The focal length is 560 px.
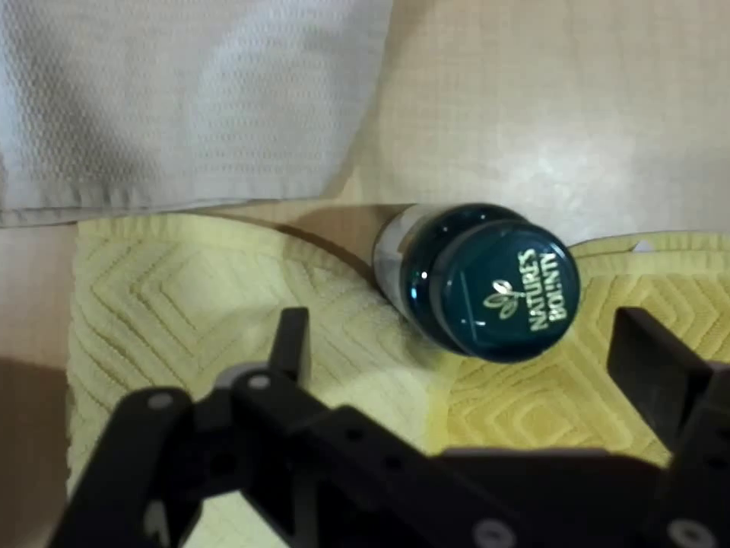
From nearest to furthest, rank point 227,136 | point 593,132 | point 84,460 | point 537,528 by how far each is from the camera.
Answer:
point 537,528, point 227,136, point 84,460, point 593,132

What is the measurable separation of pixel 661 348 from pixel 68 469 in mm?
245

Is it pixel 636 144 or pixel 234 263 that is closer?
pixel 234 263

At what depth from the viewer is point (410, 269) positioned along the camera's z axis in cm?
17.7

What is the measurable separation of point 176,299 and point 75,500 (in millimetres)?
161

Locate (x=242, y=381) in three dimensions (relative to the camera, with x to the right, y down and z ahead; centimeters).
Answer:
(-2.5, 2.2, 11.3)

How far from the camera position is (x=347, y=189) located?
250mm

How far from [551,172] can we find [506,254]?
0.417 ft

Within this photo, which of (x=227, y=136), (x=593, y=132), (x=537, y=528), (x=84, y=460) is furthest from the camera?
(x=593, y=132)

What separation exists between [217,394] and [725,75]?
277mm

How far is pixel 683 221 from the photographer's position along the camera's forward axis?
273mm

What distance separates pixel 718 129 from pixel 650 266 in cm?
7.5

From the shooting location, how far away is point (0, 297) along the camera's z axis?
0.237 metres

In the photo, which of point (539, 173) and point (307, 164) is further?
point (539, 173)

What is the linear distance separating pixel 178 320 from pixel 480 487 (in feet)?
0.613

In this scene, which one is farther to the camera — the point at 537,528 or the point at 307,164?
the point at 307,164

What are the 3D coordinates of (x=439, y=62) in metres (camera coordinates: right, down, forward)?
(0.033, -0.094, 0.248)

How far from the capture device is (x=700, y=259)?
10.59 inches

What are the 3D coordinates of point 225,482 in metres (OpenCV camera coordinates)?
(-0.029, 0.043, 0.115)

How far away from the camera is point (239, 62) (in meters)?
0.219

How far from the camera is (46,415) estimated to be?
246 millimetres

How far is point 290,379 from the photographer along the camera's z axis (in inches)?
4.66

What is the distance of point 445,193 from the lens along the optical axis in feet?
0.841
